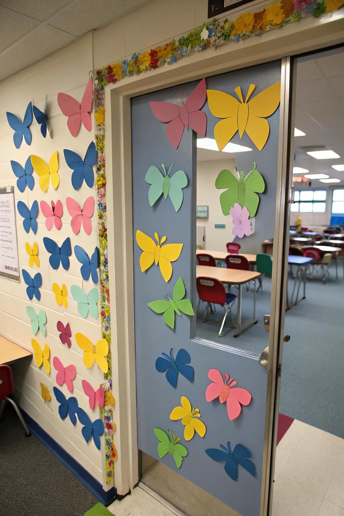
Input: How long is the pink flower cutout at x=240, y=221 from one end to the other?
Output: Around 0.17 m
Input: how wide is the yellow butterfly cutout at x=243, y=114, more than 0.2 m?
Output: Yes
Input: how long is the thing, the blue butterfly cutout at x=232, y=459
Output: Around 0.27 m
Input: how wide the pink paper butterfly at x=183, y=114 is?
Output: Around 0.26 m
Input: is the green butterfly cutout at x=240, y=190 thinner than 0.15 m across
Output: No
Input: Could you tell me how far apart the blue butterfly cutout at x=232, y=459 and the pink flower cutout at x=240, y=221 really are?
Output: Around 1.23 m
